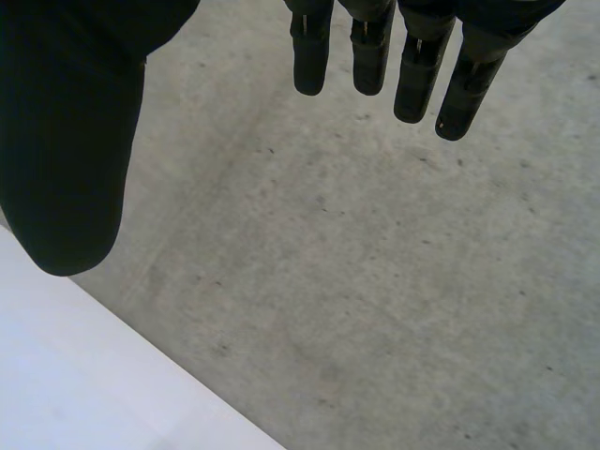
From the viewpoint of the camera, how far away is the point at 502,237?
626 millimetres

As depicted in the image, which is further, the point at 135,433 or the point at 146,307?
the point at 146,307

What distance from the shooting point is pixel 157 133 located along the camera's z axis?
0.71m

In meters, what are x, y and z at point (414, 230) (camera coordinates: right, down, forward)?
(0.207, 0.014, 0.647)

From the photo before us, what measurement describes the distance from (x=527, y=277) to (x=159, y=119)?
72.2 cm

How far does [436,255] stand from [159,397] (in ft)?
1.69

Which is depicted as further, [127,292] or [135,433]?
[127,292]

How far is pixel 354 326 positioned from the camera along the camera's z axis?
65.2 cm

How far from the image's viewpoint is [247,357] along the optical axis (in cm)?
67.4

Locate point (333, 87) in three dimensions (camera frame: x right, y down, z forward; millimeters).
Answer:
(67, -247, 680)

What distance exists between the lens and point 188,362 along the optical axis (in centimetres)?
68.7

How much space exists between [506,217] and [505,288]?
0.12 meters

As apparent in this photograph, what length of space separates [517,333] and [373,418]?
0.28 m

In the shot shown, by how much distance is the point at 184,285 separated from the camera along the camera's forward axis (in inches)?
27.34

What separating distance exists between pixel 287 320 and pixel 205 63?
1.674ft

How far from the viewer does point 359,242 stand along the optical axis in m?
0.66

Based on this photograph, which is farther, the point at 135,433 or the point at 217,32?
the point at 217,32

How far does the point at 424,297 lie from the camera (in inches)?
25.06

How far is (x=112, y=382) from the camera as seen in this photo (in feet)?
1.83

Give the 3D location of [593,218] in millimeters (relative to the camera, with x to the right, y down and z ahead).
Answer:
(496, -5, 610)

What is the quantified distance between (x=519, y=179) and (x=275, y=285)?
464mm
